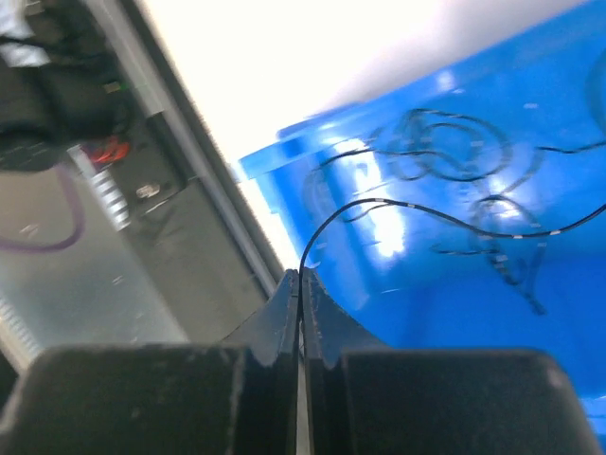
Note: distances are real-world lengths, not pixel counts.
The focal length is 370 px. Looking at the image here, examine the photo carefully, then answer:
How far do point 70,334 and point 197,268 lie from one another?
0.285 metres

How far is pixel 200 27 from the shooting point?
0.854 ft

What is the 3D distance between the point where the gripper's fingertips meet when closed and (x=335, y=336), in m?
0.068

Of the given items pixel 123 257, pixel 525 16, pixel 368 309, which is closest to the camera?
pixel 525 16

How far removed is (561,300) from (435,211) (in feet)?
0.286

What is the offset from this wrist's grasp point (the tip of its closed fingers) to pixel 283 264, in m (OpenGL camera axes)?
(-0.016, -0.010, -0.170)

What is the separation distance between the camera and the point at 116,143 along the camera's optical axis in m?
0.331

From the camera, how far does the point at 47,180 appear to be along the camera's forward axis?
396mm

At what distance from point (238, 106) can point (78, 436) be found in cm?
27.0

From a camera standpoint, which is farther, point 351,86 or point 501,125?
point 351,86

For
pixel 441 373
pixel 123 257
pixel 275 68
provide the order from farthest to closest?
pixel 123 257, pixel 275 68, pixel 441 373

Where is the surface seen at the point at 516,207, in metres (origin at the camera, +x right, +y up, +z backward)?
(0.130, 0.016, -0.225)

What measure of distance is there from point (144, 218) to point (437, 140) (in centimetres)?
27.5

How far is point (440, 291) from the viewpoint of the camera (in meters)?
0.255

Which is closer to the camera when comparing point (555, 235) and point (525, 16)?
point (525, 16)

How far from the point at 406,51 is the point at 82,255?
0.400 metres

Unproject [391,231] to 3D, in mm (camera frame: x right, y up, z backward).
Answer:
(62, 1, -263)

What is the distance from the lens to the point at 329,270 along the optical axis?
26.6cm

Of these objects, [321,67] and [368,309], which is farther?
[368,309]

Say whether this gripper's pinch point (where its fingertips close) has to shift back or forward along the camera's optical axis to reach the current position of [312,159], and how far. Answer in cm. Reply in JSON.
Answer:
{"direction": "forward", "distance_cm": 10.9}

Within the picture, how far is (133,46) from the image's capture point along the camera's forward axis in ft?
0.945

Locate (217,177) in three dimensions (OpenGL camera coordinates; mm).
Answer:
(-73, 46, -309)

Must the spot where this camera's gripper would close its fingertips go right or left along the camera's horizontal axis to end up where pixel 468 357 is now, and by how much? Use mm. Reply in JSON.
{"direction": "right", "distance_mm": 16}

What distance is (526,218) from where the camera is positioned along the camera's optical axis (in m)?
0.225

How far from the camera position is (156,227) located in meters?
0.355

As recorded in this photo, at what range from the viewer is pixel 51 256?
44.7 centimetres

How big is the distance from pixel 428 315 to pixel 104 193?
321 millimetres
